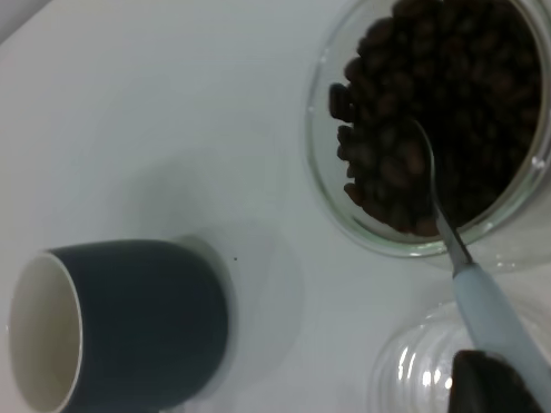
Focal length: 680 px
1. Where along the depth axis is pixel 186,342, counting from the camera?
around 0.335 metres
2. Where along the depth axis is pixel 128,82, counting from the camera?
around 0.437 metres
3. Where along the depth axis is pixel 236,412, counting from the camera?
around 0.351 metres
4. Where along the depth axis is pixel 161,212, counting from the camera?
around 0.404 metres
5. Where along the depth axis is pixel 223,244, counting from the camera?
around 0.365 metres
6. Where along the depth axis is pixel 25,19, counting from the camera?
around 0.548 metres
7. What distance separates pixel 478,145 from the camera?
around 0.193 metres
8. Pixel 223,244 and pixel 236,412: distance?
around 0.088 metres
